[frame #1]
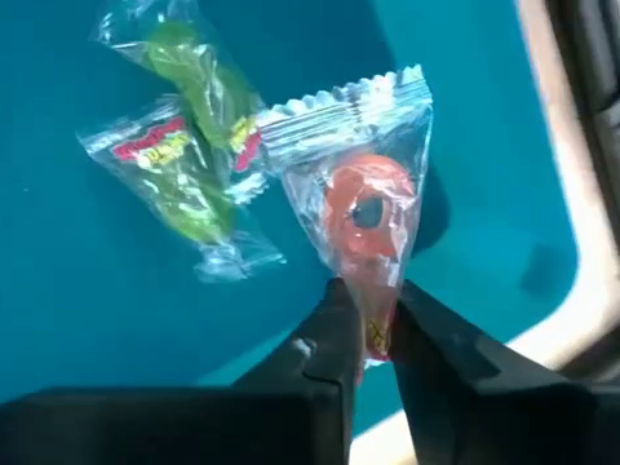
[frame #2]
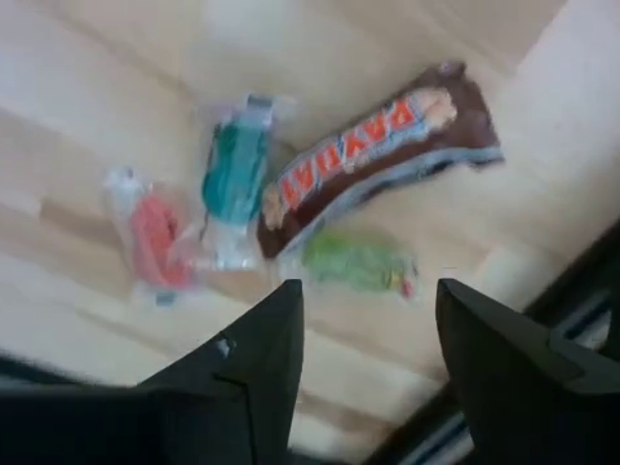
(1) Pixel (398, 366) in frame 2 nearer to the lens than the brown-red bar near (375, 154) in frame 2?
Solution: no
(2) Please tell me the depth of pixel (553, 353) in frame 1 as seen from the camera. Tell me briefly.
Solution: About 233 mm.
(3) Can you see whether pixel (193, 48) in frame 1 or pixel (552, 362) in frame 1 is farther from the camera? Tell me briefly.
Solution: Pixel (552, 362) in frame 1, I'd say.
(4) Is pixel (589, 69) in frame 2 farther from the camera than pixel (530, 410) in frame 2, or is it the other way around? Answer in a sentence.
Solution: Pixel (589, 69) in frame 2 lies farther out.
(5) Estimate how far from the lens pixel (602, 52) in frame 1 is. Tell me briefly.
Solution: 171 mm or so.
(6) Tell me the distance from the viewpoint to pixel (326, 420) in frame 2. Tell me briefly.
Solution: About 253 mm.
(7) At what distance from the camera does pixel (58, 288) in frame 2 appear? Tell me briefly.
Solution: 209 mm from the camera.
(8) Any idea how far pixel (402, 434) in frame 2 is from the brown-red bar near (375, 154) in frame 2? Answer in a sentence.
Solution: The distance is about 195 mm.
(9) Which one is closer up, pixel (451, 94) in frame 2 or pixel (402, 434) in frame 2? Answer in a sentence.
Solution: Pixel (451, 94) in frame 2 is nearer.
